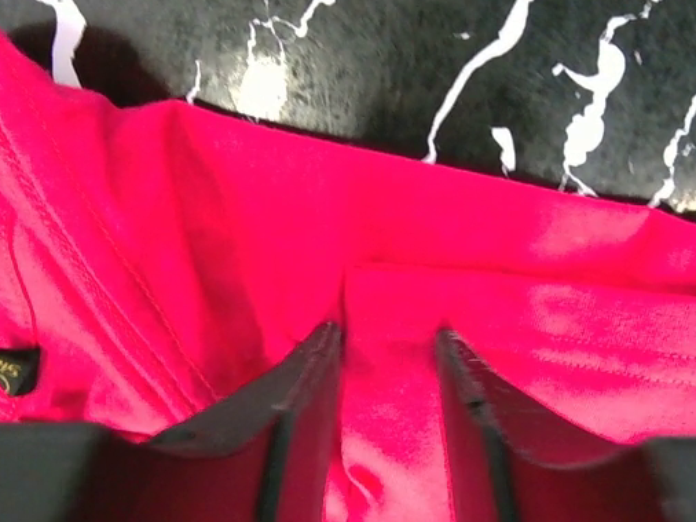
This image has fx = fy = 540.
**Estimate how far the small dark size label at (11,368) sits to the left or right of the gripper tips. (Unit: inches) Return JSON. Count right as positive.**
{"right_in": -4.3}

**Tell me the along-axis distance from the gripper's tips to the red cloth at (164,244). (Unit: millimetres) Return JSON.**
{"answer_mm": 13}

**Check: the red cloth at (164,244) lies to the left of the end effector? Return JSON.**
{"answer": true}

